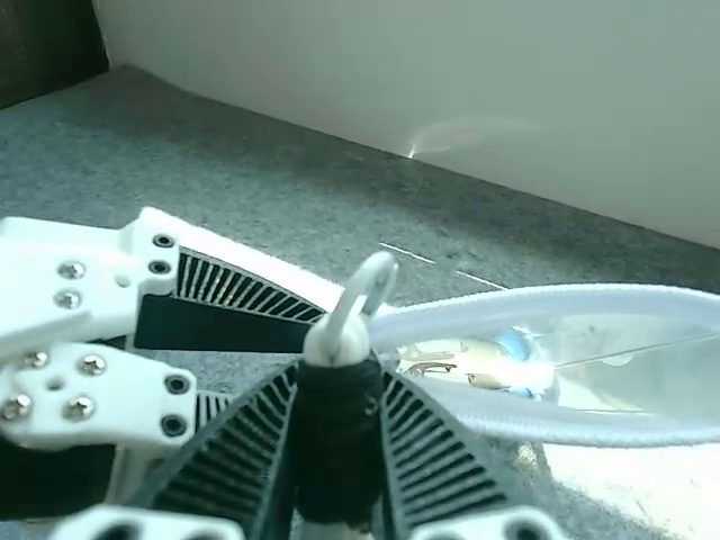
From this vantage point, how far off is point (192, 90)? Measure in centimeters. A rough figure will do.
Around 64 centimeters.
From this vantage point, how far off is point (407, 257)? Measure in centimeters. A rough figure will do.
Around 43 centimeters.
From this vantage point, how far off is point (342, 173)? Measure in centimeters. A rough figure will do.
Around 52 centimeters.
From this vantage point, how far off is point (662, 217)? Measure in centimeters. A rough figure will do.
Around 46 centimeters.
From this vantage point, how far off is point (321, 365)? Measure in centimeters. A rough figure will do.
Around 11 centimeters.
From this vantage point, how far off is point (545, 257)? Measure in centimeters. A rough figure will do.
Around 44 centimeters.
